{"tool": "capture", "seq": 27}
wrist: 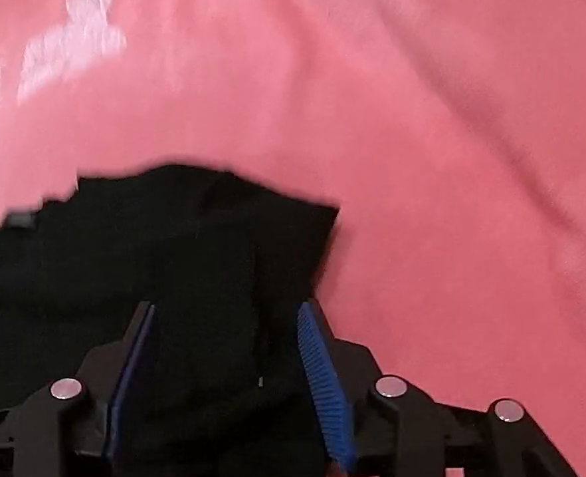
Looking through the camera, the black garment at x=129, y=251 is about 20.8 cm away.
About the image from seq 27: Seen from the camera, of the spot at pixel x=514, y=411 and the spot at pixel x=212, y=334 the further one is the spot at pixel x=212, y=334.
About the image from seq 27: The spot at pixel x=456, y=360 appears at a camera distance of 17.8 cm.
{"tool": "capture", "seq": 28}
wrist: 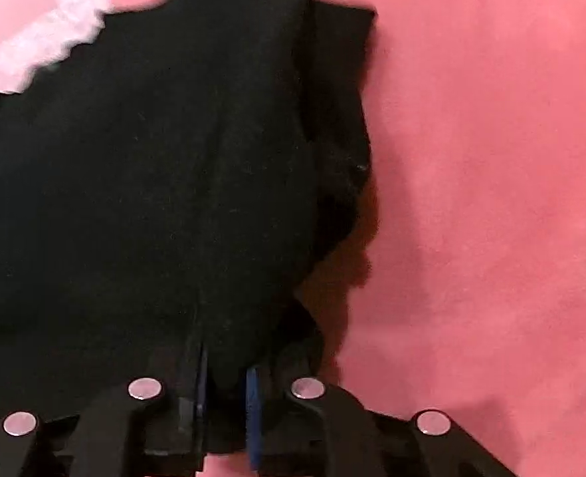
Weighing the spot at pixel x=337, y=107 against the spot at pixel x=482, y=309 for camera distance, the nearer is the spot at pixel x=482, y=309.
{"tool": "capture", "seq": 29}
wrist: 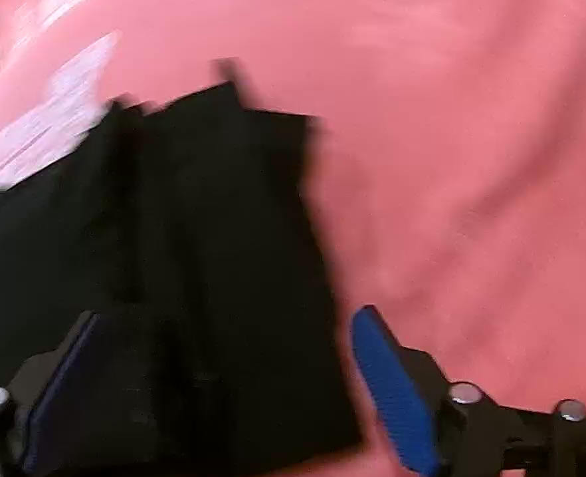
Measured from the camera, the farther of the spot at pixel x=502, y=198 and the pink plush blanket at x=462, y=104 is the pink plush blanket at x=462, y=104.
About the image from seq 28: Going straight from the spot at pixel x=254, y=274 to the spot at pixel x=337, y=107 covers 8.2 cm.
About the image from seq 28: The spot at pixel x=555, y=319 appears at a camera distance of 13.2 cm.
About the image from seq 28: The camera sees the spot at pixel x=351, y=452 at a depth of 6.4 cm.
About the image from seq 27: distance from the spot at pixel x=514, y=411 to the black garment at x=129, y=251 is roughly 19.2 cm
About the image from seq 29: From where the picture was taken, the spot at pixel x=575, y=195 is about 18.7 cm away.
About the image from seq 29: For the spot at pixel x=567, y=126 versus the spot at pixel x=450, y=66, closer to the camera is the spot at pixel x=567, y=126.
